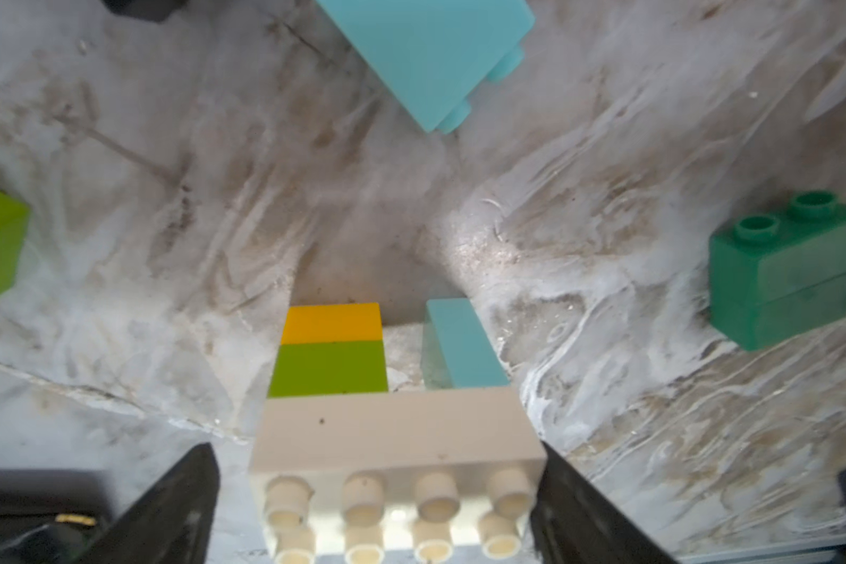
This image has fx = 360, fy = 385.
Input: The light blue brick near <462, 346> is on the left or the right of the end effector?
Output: right
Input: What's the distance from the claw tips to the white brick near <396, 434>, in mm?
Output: 20 millimetres
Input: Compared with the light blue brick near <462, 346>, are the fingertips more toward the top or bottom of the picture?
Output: bottom
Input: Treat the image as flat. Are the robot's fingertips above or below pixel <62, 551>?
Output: above
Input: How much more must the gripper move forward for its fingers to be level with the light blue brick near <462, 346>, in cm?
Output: 2.3 centimetres
